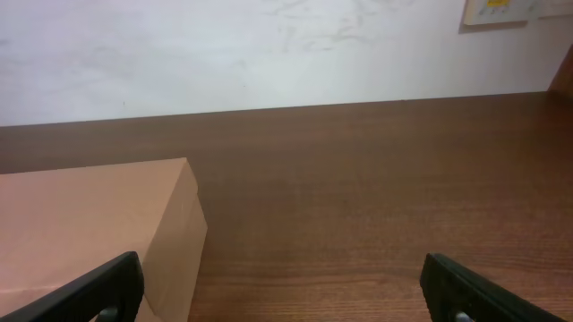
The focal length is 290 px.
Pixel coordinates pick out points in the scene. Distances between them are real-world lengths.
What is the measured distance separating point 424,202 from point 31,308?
371 millimetres

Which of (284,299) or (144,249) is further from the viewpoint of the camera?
(284,299)

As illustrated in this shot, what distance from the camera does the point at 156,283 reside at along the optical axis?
7.74 inches

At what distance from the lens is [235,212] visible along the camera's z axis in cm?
36.6

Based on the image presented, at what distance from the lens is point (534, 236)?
301 millimetres

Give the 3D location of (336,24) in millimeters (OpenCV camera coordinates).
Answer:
(95, -246, 525)

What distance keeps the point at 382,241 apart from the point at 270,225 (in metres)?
0.126

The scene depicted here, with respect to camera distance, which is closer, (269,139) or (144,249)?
(144,249)

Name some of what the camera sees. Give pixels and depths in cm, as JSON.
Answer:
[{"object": "container", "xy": [89, 224], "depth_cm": 21.4}, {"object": "pale wall", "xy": [269, 63], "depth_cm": 56.5}]

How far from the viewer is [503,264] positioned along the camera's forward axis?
277 millimetres

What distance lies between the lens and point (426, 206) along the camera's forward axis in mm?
350

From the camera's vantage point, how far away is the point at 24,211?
0.768ft

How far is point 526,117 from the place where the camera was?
512 mm

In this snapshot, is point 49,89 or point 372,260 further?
point 49,89

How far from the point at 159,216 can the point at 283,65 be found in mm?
429

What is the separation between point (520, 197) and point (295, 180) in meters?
0.280

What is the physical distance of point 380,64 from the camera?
56.6cm

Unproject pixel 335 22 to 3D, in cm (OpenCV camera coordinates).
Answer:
(9.3, -24.8, 52.3)
